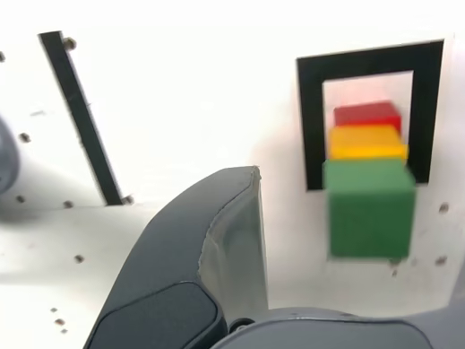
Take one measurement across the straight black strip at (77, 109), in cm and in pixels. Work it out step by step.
Physical size ≈ 14.8 cm
Edges: (49, 32), (113, 204)
Size in pixels = √((113 - 49)² + (204 - 32)²) = 184 px
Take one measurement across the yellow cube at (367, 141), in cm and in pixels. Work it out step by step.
Physical size ≈ 4.1 cm
Edges: (329, 141), (402, 142)
Size in pixels = √((402 - 329)² + (142 - 141)²) = 73 px
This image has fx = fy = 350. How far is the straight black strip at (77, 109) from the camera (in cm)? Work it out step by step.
Distance = focal length × physical size / size in pixels = 350 × 14.8 / 184 = 28.2 cm
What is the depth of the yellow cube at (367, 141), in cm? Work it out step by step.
Distance = focal length × physical size / size in pixels = 350 × 4.1 / 73 = 19.7 cm
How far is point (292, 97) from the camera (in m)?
0.260
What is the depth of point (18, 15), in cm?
25.8
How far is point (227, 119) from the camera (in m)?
0.275
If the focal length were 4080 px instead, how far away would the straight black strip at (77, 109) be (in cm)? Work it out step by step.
Distance = focal length × physical size / size in pixels = 4080 × 14.8 / 184 = 328.2 cm
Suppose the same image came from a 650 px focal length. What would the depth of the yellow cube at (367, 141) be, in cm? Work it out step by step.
Distance = focal length × physical size / size in pixels = 650 × 4.1 / 73 = 36.5 cm
